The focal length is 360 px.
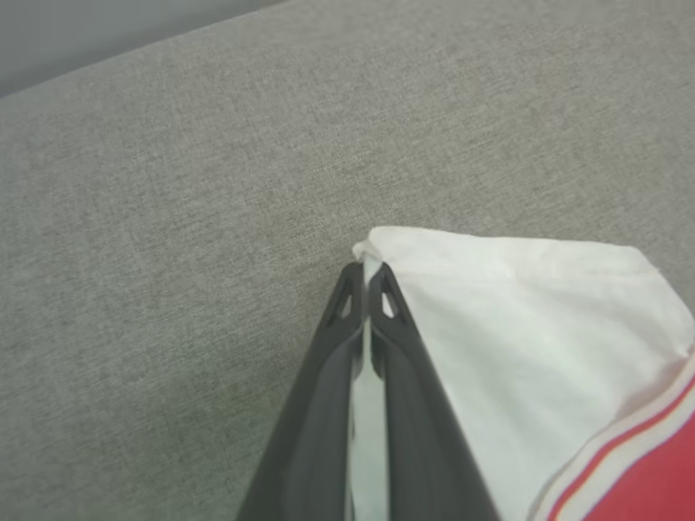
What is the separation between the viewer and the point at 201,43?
132 millimetres

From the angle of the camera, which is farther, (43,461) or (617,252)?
(617,252)

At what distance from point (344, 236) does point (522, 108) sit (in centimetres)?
8.7

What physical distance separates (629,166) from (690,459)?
0.108 metres

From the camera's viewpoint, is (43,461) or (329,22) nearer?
(43,461)

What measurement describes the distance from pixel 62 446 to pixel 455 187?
14.9 cm

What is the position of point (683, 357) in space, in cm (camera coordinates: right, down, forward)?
(12.0, 3.5, 12.1)

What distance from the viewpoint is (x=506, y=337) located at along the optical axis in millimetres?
117

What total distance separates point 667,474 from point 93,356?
19.2cm

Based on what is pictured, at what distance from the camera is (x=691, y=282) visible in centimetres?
12.7

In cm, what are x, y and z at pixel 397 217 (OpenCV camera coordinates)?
(1.7, -1.5, 12.2)

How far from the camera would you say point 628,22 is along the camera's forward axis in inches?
5.78

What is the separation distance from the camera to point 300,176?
12.2cm

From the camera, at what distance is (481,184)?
0.414 feet

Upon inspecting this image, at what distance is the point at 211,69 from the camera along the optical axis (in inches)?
5.09

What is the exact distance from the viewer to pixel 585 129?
0.134 meters

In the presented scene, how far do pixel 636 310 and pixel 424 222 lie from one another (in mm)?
81

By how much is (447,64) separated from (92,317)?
0.154 metres

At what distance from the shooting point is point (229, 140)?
0.124 metres

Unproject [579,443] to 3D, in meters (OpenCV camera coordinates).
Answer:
(0.077, 0.061, 0.115)
